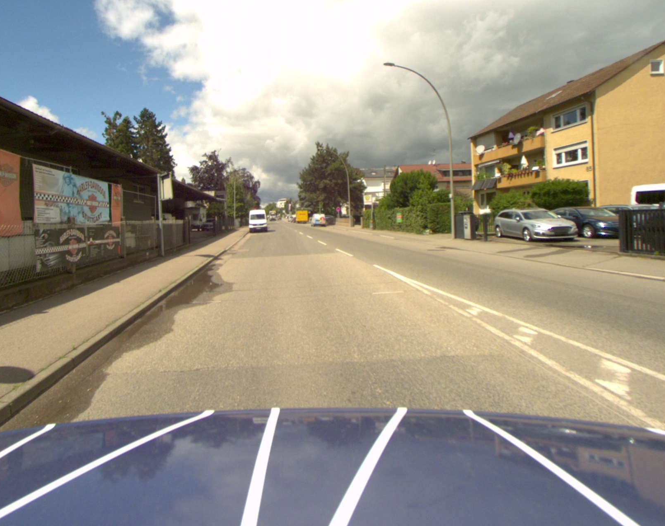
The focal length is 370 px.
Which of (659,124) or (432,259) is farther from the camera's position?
(659,124)

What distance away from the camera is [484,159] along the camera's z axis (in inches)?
1550

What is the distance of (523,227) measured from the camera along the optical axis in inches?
741

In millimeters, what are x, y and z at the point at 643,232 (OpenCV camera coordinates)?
(8514, -942, 11950)

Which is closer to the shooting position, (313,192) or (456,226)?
(456,226)

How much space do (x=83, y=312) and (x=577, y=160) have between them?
1407 inches

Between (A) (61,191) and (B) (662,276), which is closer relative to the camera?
(A) (61,191)

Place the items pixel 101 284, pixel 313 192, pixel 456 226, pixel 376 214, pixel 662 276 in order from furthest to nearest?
1. pixel 313 192
2. pixel 376 214
3. pixel 456 226
4. pixel 662 276
5. pixel 101 284

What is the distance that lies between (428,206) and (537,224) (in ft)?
28.4

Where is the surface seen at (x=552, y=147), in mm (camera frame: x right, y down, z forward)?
(16649, -9101, 31279)

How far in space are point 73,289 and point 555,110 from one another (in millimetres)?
34356

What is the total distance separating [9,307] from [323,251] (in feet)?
42.5

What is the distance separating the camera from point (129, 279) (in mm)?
9481

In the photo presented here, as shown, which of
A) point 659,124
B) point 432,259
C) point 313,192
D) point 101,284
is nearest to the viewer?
point 101,284

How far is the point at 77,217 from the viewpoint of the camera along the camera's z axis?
956 cm

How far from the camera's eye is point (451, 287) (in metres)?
8.93

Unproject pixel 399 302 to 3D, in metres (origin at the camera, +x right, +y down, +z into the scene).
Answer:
(1.15, 0.70, 7.35)

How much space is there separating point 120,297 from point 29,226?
117 inches

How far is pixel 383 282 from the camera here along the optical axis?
936 centimetres

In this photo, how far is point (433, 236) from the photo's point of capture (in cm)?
2499

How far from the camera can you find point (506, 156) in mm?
35991

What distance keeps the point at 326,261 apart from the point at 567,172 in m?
24.8

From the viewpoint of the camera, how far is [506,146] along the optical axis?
117 ft
